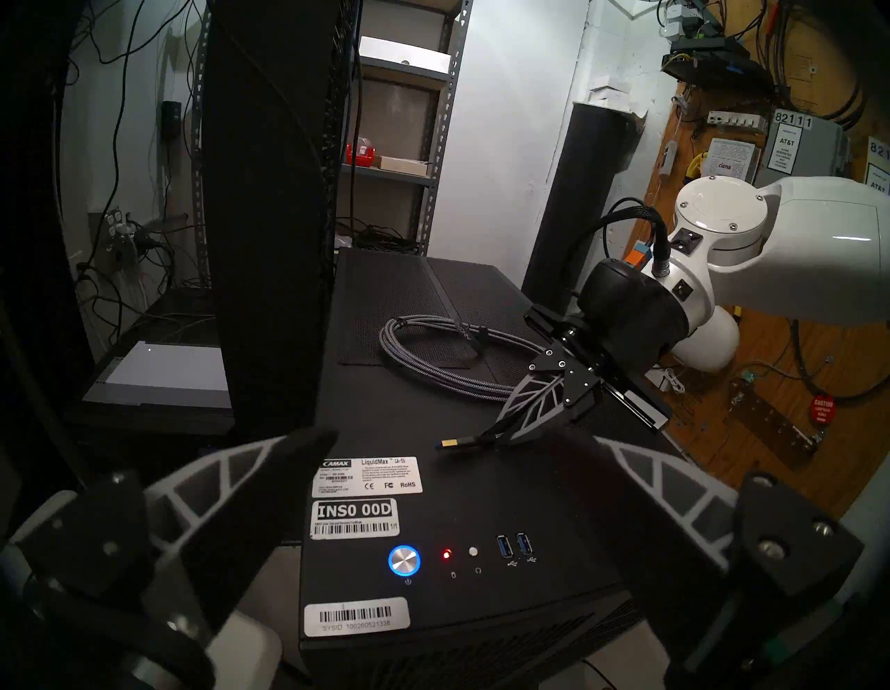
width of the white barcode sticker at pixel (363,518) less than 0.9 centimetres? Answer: No.
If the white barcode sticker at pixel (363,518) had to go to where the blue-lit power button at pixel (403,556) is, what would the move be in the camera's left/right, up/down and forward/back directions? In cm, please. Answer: Right by 2.6 centimetres, down by 1.5 centimetres, back by 1.5 centimetres.
